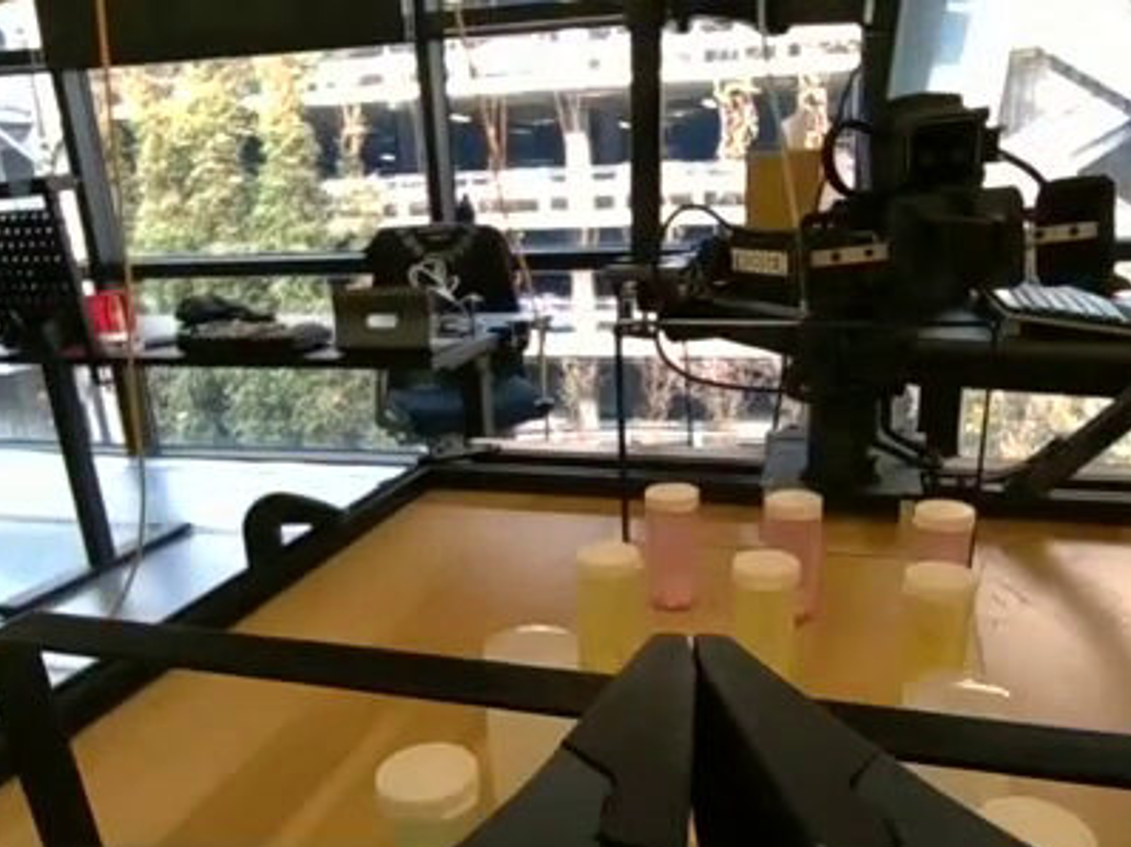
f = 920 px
Determine whether the white cap located at (x=424, y=780) is narrower than 0.4in. Format: JSON -> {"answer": false}
what is distance between the yellowish bottle located at (x=765, y=569) and the pink bottle located at (x=672, y=498)
(Unit: inches) Format: JSON -> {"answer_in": 4.0}
the depth at the white cap located at (x=424, y=780) (inches)? Format: JSON -> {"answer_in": 9.5}
